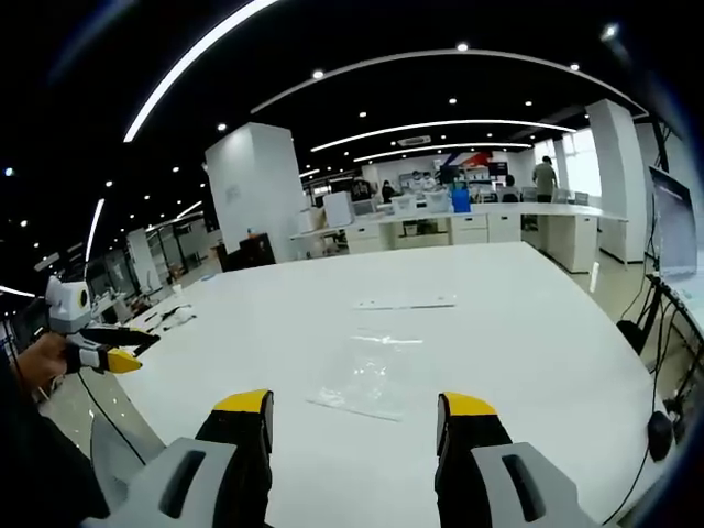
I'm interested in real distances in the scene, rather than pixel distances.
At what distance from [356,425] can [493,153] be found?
751.4 cm

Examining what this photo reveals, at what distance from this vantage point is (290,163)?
3.118m

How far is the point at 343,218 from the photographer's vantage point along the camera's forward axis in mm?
2604

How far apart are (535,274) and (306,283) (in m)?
0.919

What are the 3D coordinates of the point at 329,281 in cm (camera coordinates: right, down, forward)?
(-10.0, -0.5, 96.8)

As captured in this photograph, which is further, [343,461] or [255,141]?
[255,141]

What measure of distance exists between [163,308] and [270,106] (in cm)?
292.2

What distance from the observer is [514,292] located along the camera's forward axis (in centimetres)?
56.5

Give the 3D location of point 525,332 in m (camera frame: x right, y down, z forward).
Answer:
(0.376, 0.110, 0.398)

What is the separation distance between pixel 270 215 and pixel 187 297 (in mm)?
1749

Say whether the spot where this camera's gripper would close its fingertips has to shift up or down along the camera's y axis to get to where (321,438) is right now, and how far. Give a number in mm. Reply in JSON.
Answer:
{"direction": "down", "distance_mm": 183}

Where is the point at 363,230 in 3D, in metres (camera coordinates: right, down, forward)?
(0.113, -0.573, 2.520)

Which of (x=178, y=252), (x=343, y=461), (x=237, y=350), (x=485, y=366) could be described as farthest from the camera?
(x=178, y=252)

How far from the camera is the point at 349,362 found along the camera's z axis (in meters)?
0.462

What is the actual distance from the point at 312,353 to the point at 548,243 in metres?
3.530

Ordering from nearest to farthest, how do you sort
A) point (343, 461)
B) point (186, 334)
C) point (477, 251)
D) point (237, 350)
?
point (343, 461) → point (237, 350) → point (186, 334) → point (477, 251)

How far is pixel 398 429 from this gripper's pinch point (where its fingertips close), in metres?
0.234

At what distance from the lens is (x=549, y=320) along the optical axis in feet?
1.312

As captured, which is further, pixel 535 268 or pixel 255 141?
pixel 255 141

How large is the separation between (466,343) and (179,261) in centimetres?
723.6

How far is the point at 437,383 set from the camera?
0.356 m

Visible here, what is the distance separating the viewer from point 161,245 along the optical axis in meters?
4.853

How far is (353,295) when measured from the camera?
2.548 ft

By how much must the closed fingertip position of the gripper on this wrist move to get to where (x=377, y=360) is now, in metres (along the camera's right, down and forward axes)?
(0.038, 0.103, 0.323)

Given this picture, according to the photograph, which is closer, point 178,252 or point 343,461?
point 343,461

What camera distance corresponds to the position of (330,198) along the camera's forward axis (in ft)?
8.309

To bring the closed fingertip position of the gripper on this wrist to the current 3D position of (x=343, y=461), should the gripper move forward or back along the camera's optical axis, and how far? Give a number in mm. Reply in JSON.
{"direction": "forward", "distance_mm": 123}
